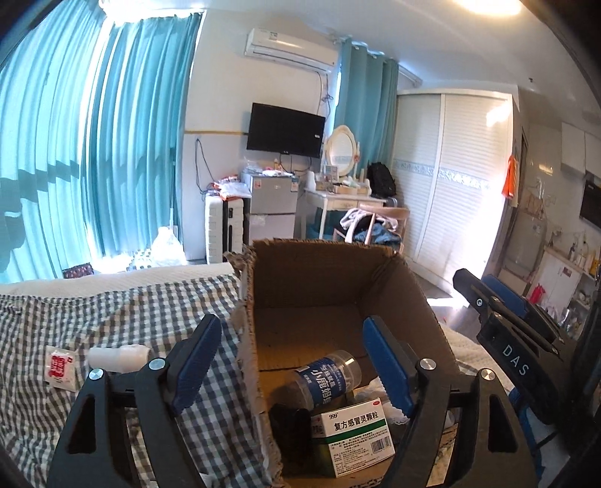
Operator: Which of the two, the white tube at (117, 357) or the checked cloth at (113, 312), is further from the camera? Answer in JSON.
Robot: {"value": "checked cloth"}
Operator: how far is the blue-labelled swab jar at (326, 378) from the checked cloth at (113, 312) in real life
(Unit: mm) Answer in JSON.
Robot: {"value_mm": 353}
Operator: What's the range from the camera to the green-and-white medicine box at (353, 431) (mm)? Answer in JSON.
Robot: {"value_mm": 174}
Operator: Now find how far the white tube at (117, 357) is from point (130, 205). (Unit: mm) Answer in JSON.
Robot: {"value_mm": 1962}
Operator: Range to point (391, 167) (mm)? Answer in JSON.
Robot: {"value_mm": 2459}
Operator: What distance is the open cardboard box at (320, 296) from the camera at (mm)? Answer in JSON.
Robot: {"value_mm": 361}
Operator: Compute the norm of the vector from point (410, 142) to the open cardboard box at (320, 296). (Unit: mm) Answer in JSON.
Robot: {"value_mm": 2584}
